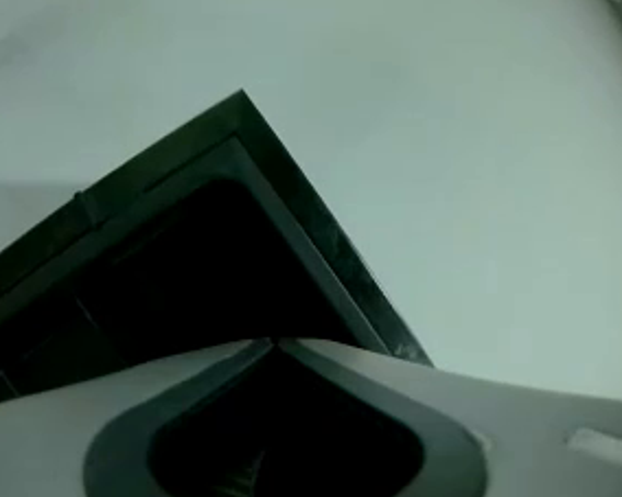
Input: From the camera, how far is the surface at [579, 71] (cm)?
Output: Maybe 82.1 cm.
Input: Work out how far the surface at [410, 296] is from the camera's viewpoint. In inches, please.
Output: I'd say 25.9 in.
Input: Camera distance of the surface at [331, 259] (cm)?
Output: It's roughly 20.0 cm from the lens.
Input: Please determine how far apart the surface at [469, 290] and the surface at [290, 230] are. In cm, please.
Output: Looks like 62.6 cm.
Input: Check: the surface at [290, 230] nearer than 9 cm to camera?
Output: nope
